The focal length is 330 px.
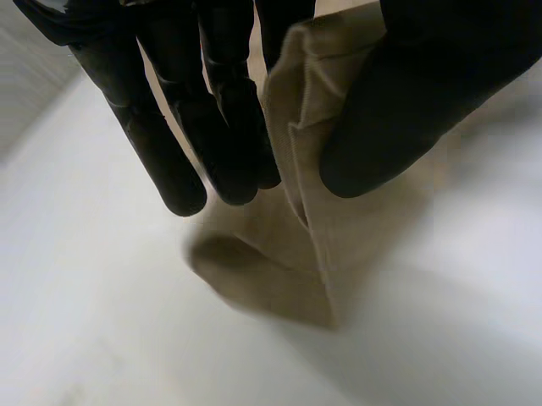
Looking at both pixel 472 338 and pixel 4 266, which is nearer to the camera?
pixel 472 338

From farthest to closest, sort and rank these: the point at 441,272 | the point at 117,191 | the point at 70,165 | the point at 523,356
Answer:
the point at 70,165
the point at 117,191
the point at 441,272
the point at 523,356

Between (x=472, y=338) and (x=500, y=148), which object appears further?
(x=500, y=148)

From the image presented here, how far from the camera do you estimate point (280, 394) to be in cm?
19.6

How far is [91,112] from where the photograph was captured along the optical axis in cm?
53.6

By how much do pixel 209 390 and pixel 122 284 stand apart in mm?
120

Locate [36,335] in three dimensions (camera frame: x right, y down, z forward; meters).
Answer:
(-0.213, 0.118, 0.299)

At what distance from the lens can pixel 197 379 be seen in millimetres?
220

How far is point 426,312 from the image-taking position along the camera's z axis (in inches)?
7.21

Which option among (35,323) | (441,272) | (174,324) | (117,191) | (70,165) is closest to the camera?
(441,272)

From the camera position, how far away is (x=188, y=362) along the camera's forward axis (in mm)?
228

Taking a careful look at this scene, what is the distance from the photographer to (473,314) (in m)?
0.174

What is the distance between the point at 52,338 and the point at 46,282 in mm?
73

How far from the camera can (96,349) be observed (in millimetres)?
261

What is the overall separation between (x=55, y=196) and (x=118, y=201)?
0.146 metres

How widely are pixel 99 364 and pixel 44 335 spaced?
0.267 feet

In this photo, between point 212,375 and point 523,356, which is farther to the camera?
point 212,375

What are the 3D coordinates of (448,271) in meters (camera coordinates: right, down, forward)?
(0.100, 0.037, 0.187)

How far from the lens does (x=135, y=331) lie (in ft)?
0.831

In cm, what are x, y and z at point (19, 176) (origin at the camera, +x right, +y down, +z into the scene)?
(-41.9, -4.9, 54.7)

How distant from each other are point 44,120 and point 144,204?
50.3cm

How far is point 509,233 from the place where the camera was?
0.601ft

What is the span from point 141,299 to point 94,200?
169 millimetres
